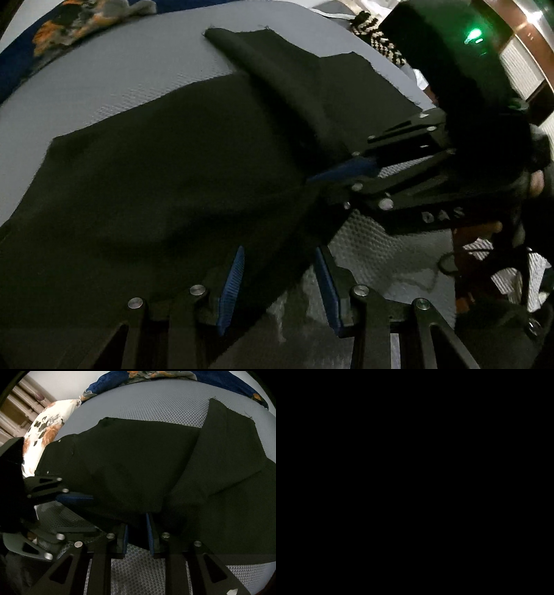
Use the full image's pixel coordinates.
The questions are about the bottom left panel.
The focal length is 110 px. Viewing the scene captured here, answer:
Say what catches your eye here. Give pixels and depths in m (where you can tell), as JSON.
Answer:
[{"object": "flowered pillow", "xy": [46, 428]}, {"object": "cloth", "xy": [138, 467], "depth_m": 0.150}]

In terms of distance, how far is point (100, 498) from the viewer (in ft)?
0.479

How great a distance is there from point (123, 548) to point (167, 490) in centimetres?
8.7

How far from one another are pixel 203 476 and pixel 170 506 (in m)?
0.058

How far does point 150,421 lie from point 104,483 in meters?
0.139

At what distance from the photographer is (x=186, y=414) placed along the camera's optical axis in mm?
162

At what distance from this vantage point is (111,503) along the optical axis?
0.139m

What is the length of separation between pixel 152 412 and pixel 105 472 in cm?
16.9

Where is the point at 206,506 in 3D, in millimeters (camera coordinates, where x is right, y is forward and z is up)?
(84, 108, -24)

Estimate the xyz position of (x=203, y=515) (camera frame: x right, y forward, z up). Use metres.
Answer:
(0.079, 0.106, -0.033)

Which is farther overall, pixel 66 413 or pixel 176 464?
pixel 66 413

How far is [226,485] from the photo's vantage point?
3.87 inches

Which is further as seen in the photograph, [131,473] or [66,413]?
[66,413]

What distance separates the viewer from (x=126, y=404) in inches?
9.41

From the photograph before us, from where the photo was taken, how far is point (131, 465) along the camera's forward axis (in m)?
0.155

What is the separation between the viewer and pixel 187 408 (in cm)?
16.6

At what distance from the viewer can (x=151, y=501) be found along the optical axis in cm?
13.0

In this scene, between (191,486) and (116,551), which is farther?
(191,486)
